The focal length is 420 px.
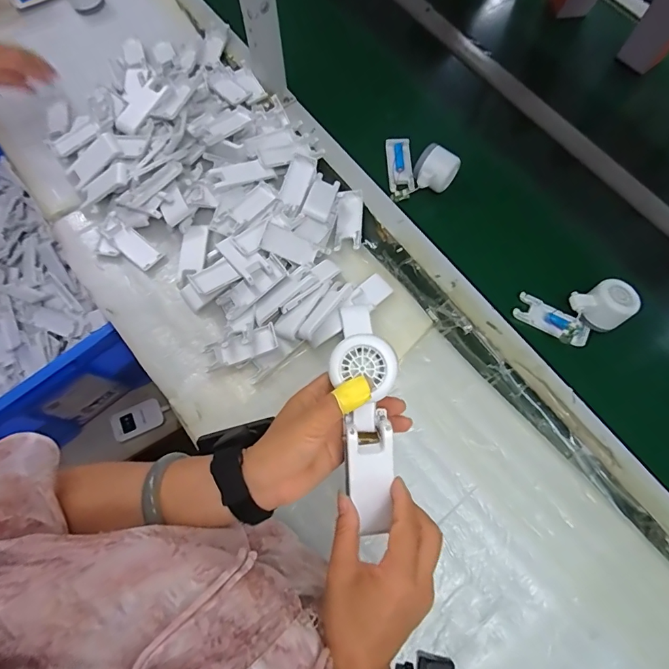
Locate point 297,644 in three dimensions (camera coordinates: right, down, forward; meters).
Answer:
(-0.024, 0.204, 0.274)

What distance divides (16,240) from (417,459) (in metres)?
0.83

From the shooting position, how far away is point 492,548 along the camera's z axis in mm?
503

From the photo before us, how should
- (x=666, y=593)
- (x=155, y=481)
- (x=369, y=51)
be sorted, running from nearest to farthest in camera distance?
(x=155, y=481) < (x=666, y=593) < (x=369, y=51)

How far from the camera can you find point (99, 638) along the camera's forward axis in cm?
20.7

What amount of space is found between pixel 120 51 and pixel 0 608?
869mm

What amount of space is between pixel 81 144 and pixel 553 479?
831 mm

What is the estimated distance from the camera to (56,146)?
2.183ft

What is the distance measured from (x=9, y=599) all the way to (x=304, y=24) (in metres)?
1.82

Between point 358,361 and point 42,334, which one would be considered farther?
point 42,334

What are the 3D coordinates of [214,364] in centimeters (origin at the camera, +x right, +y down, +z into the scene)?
(-16.0, 3.9, 55.5)

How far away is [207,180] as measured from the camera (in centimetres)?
63.5

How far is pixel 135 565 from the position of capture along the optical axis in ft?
0.79

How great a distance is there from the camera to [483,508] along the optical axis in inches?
20.46

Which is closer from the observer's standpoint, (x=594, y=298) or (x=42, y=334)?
(x=594, y=298)

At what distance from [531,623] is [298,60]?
1837mm

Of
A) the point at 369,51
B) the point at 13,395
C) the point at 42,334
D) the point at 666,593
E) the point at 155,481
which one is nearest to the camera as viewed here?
the point at 155,481

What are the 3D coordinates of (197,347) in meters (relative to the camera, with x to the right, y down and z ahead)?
(-0.191, 0.017, 0.581)

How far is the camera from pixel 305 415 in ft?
1.09

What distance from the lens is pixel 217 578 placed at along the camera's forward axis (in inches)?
10.48

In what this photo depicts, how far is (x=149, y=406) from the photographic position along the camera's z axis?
0.81m

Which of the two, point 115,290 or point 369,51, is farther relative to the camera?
point 369,51

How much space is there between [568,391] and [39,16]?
3.752 ft
